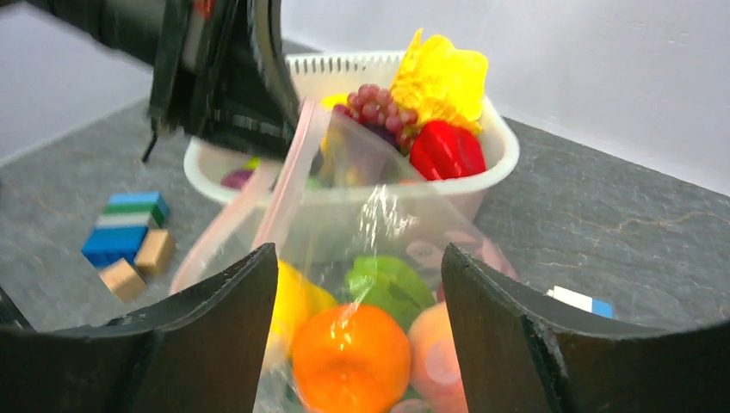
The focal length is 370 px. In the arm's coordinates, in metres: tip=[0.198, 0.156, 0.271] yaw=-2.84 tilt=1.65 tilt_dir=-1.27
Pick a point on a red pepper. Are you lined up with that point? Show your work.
Red pepper: at (447, 157)
Going straight down, the gripper lands at: (362, 358)
Error right in the image ≈ 0.085 m
Error up in the image ≈ 0.210 m
Image right, in the arm's axes = (cos(yaw), sin(yaw)) = (cos(-2.84), sin(-2.84)) = (-0.955, -0.297)
Image up, in the arm's axes = (-sin(yaw), cos(yaw)) = (0.297, -0.955)
Move = error right × image right + error up × image up = 0.085 × (-0.955, -0.297) + 0.210 × (0.297, -0.955) = (-0.019, -0.226) m
Goal = tip + move = (0.198, 0.156) + (-0.019, -0.226) = (0.179, -0.070) m
Length of the move = √((-0.019)² + (-0.226)²) = 0.227 m
Lined up (within 0.02 m)? 0.227 ≥ 0.02, so no
